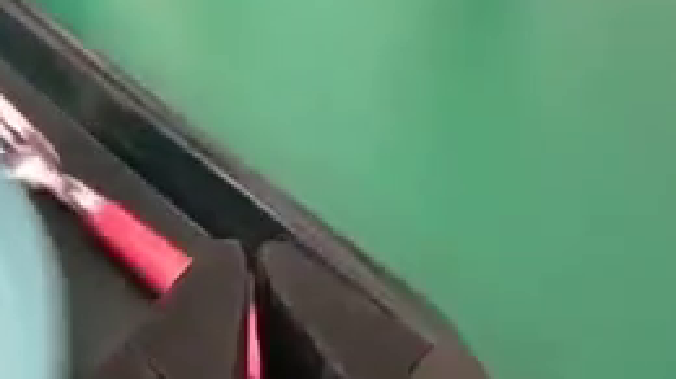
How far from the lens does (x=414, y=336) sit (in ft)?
0.270

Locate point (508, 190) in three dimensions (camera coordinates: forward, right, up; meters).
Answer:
(0.330, 0.061, 0.000)

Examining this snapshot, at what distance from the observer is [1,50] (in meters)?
0.351

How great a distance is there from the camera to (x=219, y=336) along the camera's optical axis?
7.7cm

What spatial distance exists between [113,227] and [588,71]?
0.703 feet

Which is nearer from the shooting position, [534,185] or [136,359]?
[136,359]

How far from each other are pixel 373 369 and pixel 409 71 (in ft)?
1.007

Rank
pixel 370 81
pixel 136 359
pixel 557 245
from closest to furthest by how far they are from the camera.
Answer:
pixel 136 359 → pixel 557 245 → pixel 370 81

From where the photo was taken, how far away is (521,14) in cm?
40.4

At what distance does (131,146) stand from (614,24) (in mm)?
227

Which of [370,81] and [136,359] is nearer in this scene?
[136,359]

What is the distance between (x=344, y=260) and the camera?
0.274 meters

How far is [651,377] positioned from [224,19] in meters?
0.225

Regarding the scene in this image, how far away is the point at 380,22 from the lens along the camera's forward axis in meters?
0.393

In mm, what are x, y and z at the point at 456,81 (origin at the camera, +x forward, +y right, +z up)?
(369, 48, 46)

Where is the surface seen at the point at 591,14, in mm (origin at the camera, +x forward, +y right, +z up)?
(407, 113, 81)

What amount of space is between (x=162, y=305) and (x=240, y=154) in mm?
249

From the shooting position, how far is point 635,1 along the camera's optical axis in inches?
16.36

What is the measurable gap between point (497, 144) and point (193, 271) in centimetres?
26.6

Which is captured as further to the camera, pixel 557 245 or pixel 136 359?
pixel 557 245

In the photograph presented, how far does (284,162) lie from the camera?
1.084 ft

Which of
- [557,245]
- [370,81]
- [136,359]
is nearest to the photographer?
[136,359]

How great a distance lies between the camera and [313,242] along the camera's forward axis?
27.6cm
